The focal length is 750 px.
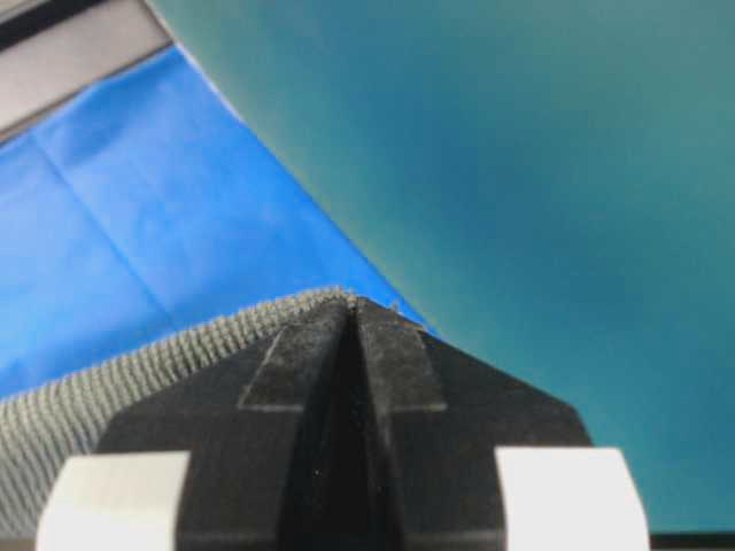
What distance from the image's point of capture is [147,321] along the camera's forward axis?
1.637 feet

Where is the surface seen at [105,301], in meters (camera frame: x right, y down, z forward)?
(-0.175, 0.010, 0.507)

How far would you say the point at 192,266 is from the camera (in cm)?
52.1

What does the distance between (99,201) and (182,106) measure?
0.109 metres

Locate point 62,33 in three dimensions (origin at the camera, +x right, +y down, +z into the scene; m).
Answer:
(-0.268, -0.225, 0.664)

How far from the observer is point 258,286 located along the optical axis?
0.512 metres

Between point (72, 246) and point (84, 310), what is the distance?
57 millimetres

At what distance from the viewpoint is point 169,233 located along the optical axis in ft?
1.761

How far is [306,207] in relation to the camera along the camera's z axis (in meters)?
0.545

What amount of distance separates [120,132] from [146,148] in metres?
0.028

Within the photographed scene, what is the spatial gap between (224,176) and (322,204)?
0.085 m

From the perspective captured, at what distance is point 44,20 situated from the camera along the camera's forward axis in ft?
2.237

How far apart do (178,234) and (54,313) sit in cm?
9.9

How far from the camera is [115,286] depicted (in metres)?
0.514

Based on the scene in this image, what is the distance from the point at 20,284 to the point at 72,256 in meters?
0.039

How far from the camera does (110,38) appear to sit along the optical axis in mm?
664

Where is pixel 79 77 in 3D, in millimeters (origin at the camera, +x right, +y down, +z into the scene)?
(-243, -179, 640)

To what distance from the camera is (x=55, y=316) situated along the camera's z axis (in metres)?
0.501
